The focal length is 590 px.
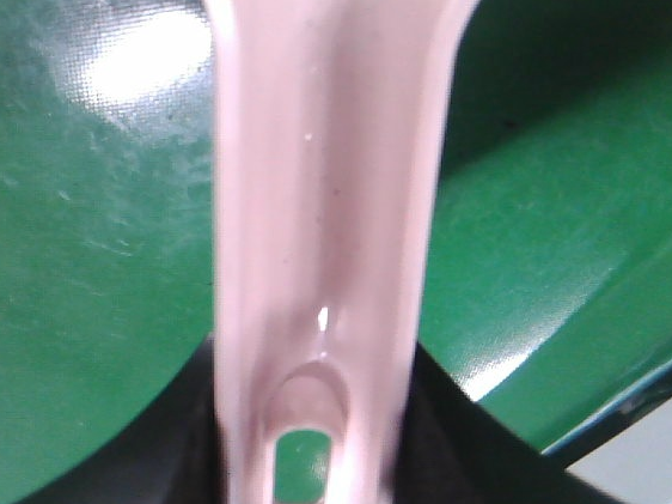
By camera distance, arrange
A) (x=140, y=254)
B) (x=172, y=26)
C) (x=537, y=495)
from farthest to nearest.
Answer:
(x=140, y=254) → (x=172, y=26) → (x=537, y=495)

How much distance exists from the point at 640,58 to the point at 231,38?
0.352 ft

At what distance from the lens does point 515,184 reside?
0.566 ft

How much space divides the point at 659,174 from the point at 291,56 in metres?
0.121

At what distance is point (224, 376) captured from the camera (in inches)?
3.73

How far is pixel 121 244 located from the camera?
180 mm

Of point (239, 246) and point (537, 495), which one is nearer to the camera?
point (537, 495)

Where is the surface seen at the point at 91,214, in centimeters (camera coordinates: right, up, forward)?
(-7.3, 1.1, 17.3)

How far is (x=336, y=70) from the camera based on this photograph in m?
0.103

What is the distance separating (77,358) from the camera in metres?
0.212

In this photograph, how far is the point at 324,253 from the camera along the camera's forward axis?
4.26 inches

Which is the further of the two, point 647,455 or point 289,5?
point 647,455

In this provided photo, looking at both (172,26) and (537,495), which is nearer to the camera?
(537,495)

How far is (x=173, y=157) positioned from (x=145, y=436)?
0.326ft

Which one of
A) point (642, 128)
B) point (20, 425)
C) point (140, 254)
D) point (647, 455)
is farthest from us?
point (20, 425)

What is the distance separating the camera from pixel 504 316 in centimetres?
20.3

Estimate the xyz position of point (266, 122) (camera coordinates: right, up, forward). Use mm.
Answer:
(-12, 23, 102)

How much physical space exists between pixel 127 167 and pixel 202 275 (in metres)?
0.044

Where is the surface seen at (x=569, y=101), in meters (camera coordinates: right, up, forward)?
(0.060, 0.039, 0.155)

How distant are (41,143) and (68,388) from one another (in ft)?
0.347

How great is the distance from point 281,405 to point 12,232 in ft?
0.426

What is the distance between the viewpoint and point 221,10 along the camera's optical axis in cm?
9.5

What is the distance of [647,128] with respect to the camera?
0.161 metres
